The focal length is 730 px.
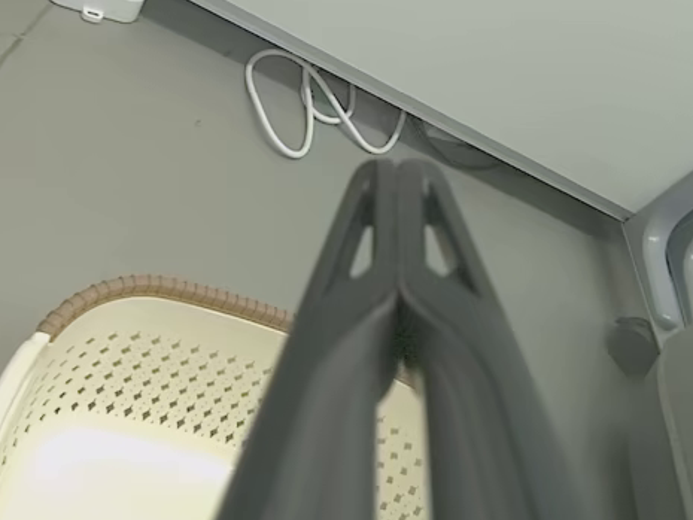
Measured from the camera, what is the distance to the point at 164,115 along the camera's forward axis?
2.362 ft

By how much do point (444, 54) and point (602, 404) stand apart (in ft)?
1.39

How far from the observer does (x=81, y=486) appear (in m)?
0.51

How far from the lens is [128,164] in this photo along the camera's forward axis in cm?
67.0

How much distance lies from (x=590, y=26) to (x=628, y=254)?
1.344 ft

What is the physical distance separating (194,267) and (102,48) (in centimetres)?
25.3

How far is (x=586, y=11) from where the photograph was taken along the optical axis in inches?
27.02

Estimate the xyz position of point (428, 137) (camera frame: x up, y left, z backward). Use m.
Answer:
(0.154, -0.106, -0.909)

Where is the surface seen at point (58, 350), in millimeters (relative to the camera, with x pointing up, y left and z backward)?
(-47, 153, -422)

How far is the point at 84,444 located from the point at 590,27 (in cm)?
57.7

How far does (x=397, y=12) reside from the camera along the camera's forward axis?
2.340 ft

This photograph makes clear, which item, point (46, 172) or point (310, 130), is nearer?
point (46, 172)

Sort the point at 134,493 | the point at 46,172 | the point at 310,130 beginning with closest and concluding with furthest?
the point at 134,493, the point at 46,172, the point at 310,130

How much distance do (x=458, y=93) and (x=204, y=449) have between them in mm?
452

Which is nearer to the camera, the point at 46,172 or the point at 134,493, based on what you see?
the point at 134,493

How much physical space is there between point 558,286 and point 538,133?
19.4 cm

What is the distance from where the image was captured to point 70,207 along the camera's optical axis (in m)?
0.62

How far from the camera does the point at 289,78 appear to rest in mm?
837

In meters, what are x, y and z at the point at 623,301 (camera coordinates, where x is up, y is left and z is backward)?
(-0.055, -0.362, -0.941)

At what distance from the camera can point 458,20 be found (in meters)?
0.71

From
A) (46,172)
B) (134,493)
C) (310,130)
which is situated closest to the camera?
(134,493)

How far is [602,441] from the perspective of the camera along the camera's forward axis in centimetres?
79.3
